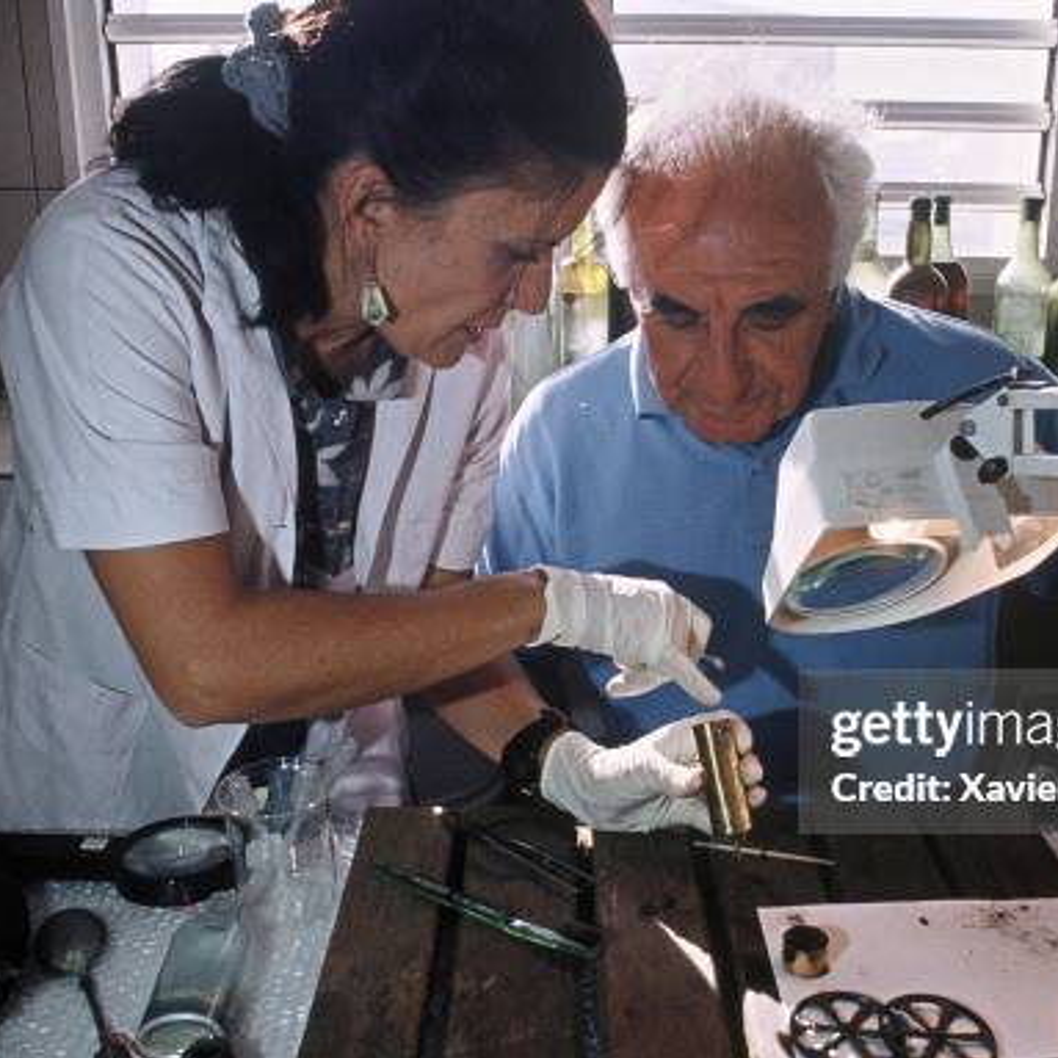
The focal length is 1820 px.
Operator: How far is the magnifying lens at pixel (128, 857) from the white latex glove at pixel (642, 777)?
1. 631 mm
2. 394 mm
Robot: 2.
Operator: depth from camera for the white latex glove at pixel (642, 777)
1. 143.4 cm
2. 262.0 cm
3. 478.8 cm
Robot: 1.
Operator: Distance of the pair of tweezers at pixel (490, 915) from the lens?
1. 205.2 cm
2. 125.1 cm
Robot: 2.
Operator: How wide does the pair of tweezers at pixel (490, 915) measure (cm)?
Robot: 1.6 cm
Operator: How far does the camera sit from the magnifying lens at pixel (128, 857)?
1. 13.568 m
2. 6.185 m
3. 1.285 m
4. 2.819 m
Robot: 3.
